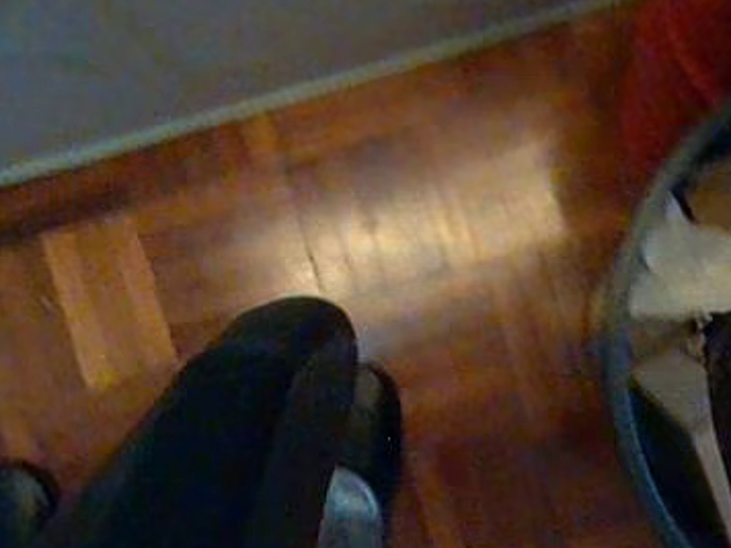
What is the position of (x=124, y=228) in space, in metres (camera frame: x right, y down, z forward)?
(-0.173, -0.033, 0.635)

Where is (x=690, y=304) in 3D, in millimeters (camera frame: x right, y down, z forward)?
(153, 14, 375)

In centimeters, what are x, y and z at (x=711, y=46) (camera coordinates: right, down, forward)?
(15.9, -10.5, 36.6)

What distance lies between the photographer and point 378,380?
0.60 meters

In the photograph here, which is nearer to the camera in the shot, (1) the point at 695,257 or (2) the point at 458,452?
(1) the point at 695,257

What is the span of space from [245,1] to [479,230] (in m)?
0.24

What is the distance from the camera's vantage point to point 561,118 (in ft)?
1.98

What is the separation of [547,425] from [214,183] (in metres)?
0.30

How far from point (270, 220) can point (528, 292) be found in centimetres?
19.7

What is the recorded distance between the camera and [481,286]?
614mm

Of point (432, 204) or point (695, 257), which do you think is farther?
point (432, 204)

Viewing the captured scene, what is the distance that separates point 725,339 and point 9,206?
628mm

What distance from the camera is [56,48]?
0.47 meters

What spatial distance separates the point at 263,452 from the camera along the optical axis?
0.07 m

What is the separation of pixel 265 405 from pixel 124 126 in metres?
0.58

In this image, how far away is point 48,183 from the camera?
0.64 metres

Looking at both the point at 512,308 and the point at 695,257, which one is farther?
the point at 512,308

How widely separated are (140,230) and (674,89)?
0.39 metres

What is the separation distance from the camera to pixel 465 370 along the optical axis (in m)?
0.62

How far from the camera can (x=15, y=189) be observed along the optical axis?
641 mm

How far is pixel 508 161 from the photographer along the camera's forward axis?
0.61 meters
